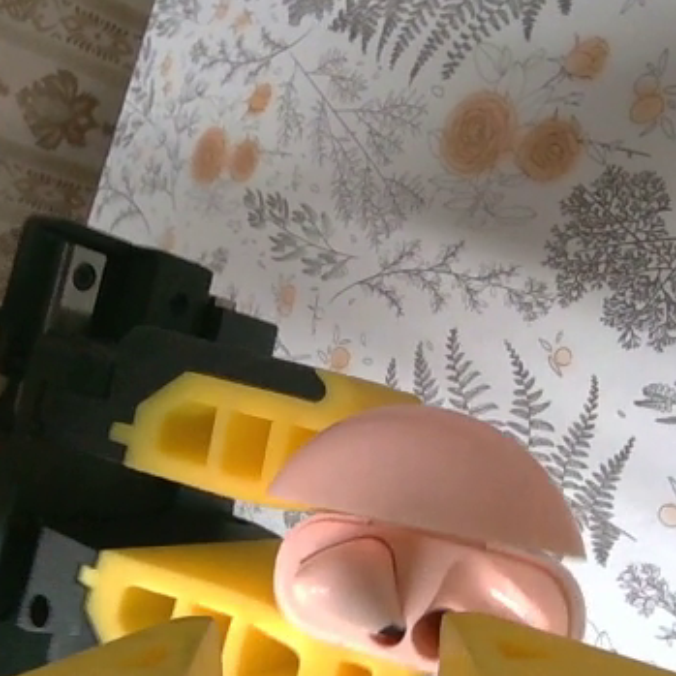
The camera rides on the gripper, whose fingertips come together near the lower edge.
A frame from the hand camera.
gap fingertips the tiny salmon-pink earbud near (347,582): 2 cm.
